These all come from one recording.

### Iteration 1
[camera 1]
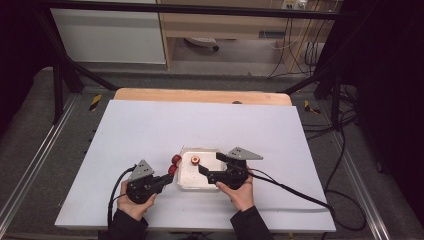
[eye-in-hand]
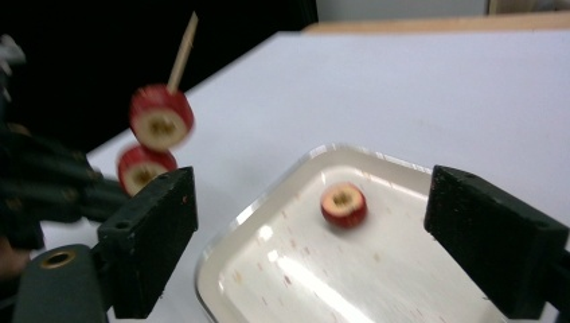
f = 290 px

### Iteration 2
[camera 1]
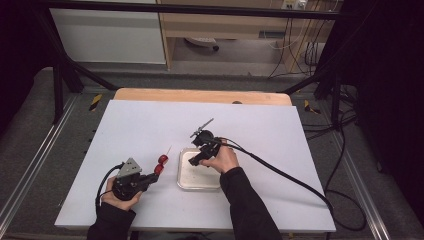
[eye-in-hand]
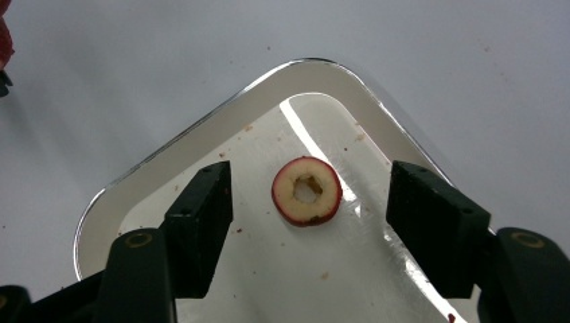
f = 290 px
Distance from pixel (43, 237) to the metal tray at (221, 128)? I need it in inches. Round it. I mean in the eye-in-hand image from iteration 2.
4 inches
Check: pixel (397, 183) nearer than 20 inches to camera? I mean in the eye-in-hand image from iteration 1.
yes
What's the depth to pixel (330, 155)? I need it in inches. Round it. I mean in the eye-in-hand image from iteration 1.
9 inches
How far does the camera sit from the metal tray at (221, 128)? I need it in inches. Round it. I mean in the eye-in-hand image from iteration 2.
6 inches
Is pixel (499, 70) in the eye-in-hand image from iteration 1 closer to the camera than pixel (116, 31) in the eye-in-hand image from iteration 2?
no
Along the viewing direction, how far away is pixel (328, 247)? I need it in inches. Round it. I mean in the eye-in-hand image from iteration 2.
5 inches
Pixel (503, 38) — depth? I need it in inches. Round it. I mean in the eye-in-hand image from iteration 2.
6 inches
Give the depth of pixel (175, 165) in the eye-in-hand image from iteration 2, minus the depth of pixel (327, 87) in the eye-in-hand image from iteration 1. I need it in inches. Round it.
-8 inches
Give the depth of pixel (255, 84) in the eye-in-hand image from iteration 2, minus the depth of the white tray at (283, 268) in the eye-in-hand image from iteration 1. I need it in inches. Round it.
-2 inches
